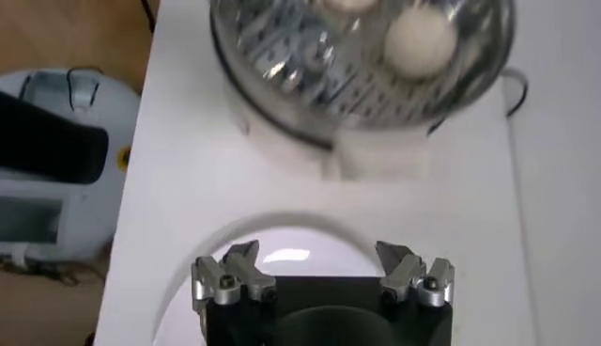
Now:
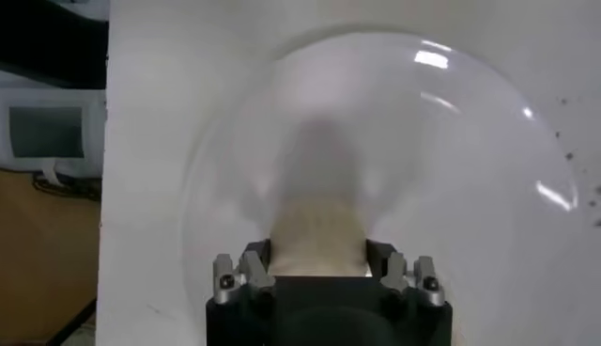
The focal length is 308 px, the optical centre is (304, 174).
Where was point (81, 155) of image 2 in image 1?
[51, 241]
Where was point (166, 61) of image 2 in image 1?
[156, 228]
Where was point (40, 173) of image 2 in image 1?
[9, 257]
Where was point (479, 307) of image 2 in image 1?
out of view
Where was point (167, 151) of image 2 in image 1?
[149, 291]
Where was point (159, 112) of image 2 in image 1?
[146, 263]
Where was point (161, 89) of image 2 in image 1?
[150, 247]
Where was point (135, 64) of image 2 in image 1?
[134, 229]
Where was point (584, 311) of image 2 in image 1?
out of view
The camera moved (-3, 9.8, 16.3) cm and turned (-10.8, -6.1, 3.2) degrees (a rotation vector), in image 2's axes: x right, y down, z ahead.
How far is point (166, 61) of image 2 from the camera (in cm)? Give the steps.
In image 1: (156, 228)
Lens distortion: small
Corrected for the turn = (156, 228) rotated by (10.8, 6.1, -3.2) degrees = (198, 175)
Parallax in y = 175 - 61 = 114 px
Pixels from centre = 175 - 174 = 1 px
Depth = (focal length * move down - pixels from centre * move ahead) / parallax = (308 * 9.8 - 1 * 16.3) / 114 = (3018.4 - 16.3) / 114 = 3002.1 / 114 = 26.3 cm
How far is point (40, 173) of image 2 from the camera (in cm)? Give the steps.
In image 1: (9, 257)
Lens distortion: small
Corrected for the turn = (9, 257) rotated by (10.8, 6.1, -3.2) degrees = (77, 206)
Parallax in x = 77 - 40 = 37 px
Pixels from centre = 77 - 304 = -227 px
Depth = (focal length * move right - pixels from centre * move ahead) / parallax = (308 * (-3) - (-227) * 16.3) / 37 = (-924 - (-3700.1)) / 37 = 2776.1 / 37 = 75.0 cm
